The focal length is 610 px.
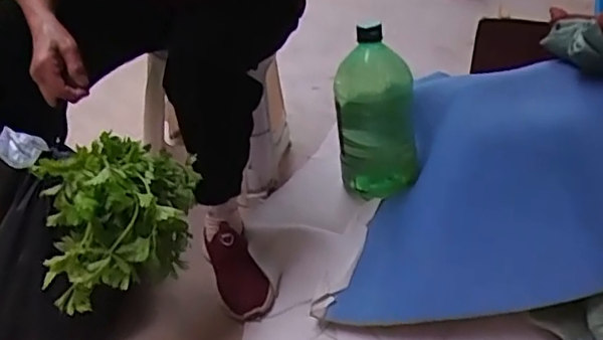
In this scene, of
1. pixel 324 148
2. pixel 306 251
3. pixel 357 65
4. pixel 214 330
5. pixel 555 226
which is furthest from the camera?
pixel 324 148

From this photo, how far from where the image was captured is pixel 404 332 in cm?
92.4

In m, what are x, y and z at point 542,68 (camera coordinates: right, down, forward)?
(0.504, -0.212, 1.286)

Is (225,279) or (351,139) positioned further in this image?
(351,139)

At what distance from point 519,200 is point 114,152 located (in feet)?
2.90

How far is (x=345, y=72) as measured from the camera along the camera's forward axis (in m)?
1.23

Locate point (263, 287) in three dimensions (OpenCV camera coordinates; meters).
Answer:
(-0.062, 0.192, 1.008)

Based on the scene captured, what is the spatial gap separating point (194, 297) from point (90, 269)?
0.30m

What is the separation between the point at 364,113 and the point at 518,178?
353 millimetres

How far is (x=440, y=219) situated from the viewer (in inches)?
54.73

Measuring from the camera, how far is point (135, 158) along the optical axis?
82.3 centimetres

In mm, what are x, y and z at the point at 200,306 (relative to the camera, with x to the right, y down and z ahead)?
(-167, 226, 1017)

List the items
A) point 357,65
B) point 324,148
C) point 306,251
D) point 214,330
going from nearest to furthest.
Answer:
point 214,330, point 306,251, point 357,65, point 324,148

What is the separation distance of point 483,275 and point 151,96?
0.87m

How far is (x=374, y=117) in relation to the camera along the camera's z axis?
124.9 centimetres

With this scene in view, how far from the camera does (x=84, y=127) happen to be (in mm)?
1931

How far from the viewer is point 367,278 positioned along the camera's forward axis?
1463mm

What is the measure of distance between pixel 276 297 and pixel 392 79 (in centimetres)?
49.3

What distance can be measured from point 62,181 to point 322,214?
60.4 cm

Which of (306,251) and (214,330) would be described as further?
(306,251)

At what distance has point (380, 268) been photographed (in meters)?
1.46

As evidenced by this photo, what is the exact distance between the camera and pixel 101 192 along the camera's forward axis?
2.505 ft
